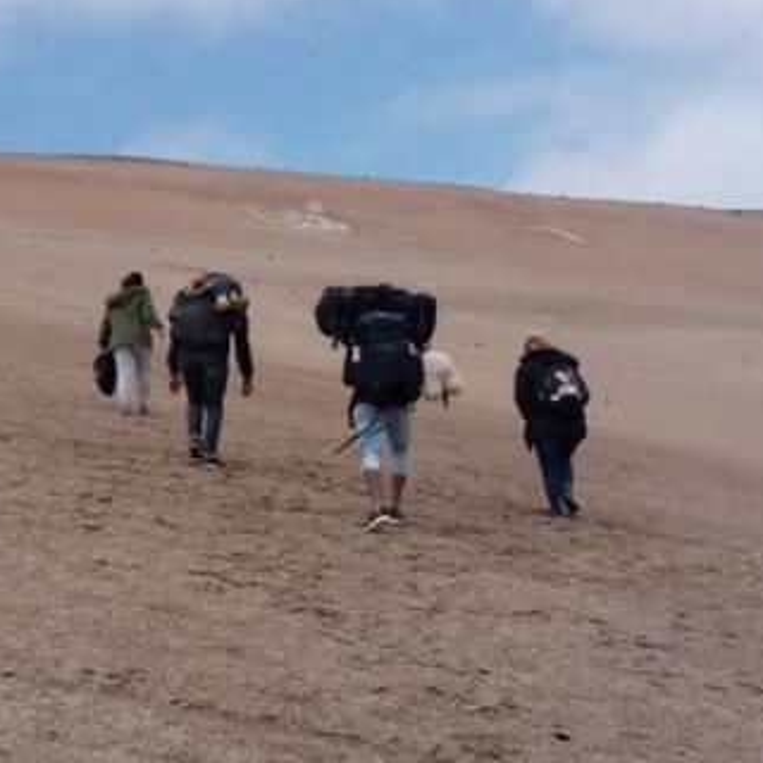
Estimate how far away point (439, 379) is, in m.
11.371
